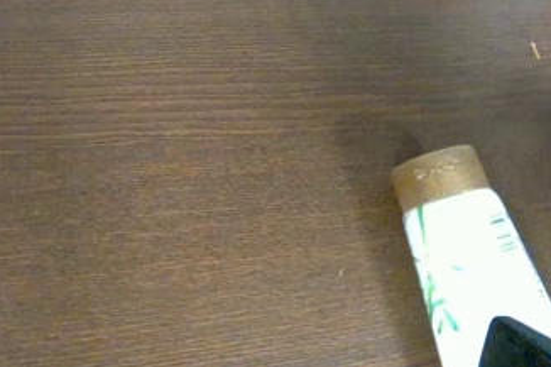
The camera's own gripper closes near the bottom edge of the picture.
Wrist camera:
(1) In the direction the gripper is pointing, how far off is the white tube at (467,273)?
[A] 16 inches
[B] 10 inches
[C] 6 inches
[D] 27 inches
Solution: C
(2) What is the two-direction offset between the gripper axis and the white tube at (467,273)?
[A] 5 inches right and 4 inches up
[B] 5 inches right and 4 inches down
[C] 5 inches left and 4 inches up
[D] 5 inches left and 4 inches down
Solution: B
